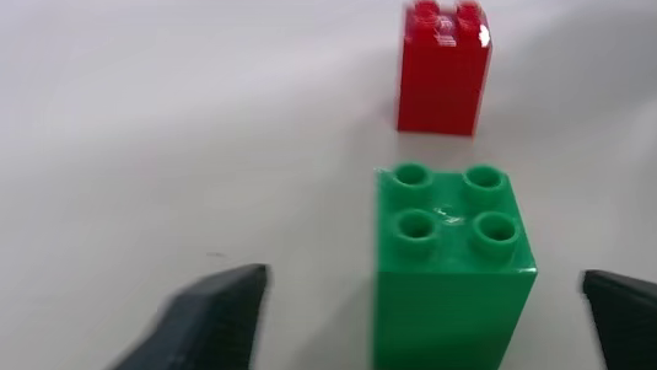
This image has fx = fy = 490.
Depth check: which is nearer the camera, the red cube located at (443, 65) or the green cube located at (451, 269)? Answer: green cube
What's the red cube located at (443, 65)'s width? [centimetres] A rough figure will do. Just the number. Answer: 3
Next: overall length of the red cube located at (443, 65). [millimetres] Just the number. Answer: 48
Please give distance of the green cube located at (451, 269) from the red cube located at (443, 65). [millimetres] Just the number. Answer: 113
